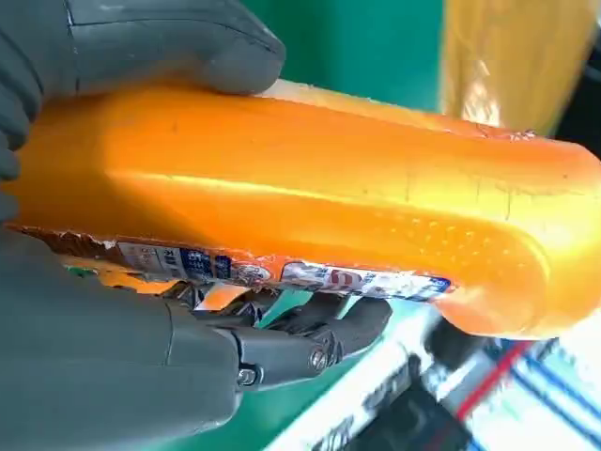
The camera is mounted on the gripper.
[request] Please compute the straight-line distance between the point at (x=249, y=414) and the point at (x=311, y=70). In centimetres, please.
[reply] approx 52.7 cm
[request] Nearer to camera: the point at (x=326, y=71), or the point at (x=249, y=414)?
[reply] It looks like the point at (x=326, y=71) is nearer.
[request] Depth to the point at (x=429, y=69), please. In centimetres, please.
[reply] It's roughly 39.8 cm from the lens.
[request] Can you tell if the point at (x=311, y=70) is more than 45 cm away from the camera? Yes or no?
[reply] no
